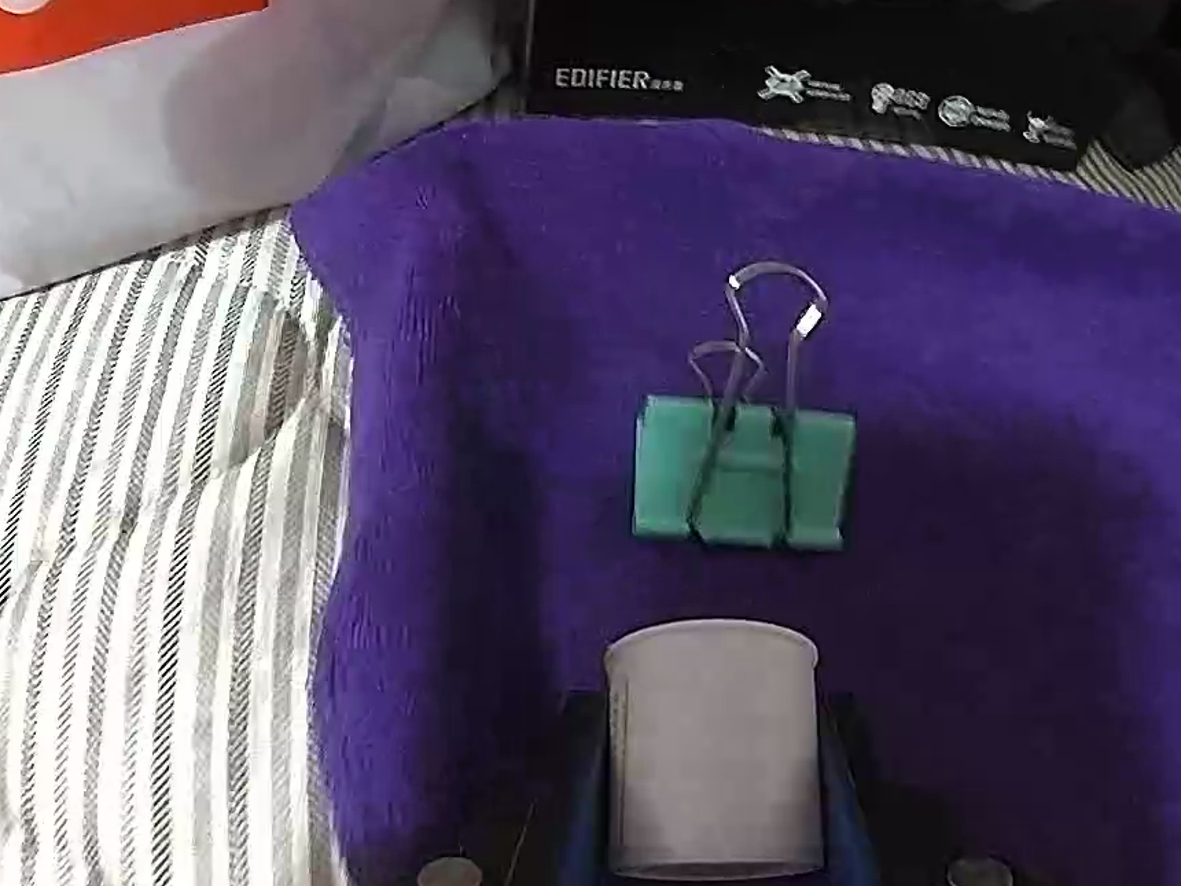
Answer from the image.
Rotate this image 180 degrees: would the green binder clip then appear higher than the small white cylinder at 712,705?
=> no
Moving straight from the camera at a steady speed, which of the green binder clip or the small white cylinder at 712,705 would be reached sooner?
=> the small white cylinder
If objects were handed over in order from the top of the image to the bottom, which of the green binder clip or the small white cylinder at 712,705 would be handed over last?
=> the small white cylinder
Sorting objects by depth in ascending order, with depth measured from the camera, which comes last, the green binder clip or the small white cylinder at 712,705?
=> the green binder clip
